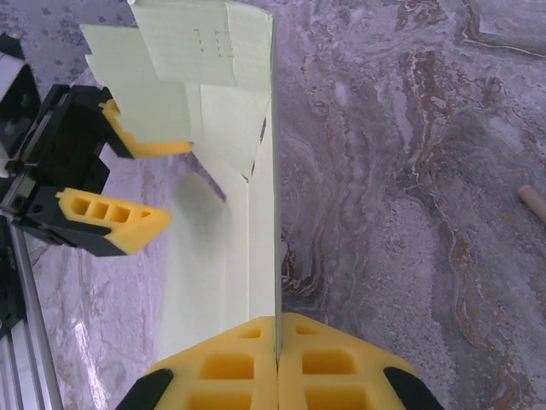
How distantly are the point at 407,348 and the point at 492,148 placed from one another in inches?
7.00

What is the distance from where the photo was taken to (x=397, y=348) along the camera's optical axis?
25.3 centimetres

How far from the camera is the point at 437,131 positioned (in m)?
0.30

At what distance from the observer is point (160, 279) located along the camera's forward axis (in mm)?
364

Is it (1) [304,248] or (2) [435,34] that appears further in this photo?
(2) [435,34]

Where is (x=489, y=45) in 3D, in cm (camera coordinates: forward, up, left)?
(30.9, 15.0, -20.2)

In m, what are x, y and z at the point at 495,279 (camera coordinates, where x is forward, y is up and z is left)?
(0.243, -0.055, -0.163)

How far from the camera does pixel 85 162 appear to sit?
0.822 ft

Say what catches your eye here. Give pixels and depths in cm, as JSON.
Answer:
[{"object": "thin tan wooden stick", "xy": [533, 203], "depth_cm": 24.6}]

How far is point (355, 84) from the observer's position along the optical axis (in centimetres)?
35.4

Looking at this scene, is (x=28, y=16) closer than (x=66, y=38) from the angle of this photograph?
Yes

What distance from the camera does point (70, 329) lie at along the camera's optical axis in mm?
393

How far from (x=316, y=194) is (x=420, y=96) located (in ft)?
0.45

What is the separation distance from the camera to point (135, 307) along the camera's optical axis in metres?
0.36

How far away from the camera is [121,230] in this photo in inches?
8.00

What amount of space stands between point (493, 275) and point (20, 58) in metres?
0.33

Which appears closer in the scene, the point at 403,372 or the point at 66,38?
the point at 403,372

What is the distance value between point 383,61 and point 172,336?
0.36 meters
